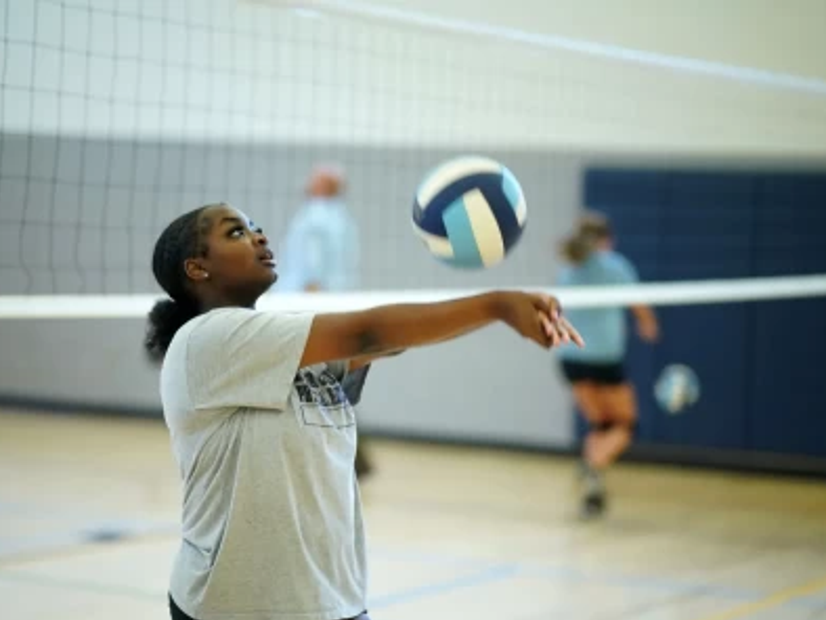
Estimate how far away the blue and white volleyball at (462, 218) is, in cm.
374.4
